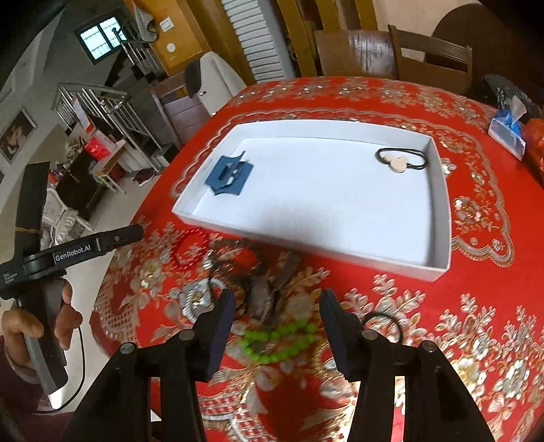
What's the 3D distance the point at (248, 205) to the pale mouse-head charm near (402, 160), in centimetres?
22.3 cm.
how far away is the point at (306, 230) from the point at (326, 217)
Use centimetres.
2.7 cm.
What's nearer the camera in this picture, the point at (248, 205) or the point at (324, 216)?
The point at (324, 216).
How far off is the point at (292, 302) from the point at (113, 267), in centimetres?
34.3 cm.
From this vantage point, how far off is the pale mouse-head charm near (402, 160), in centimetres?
23.3 cm.
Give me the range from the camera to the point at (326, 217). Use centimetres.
23.1 cm.
